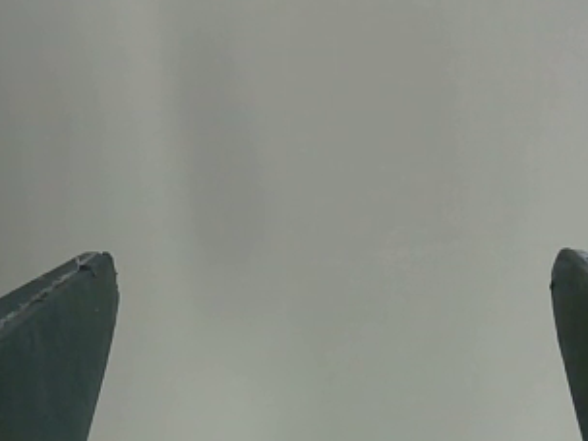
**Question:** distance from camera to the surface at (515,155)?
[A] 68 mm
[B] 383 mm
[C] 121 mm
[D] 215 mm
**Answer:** B

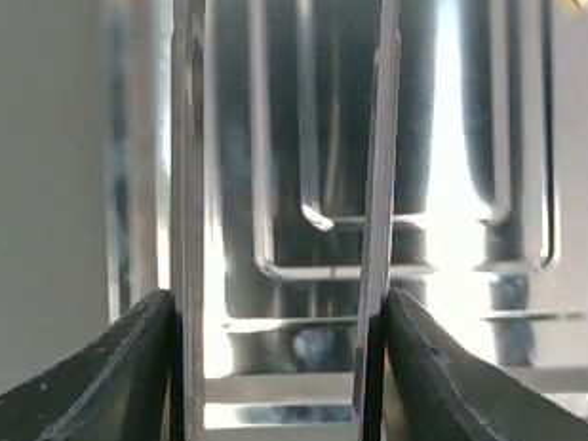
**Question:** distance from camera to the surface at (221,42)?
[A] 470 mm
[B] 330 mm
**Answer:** B

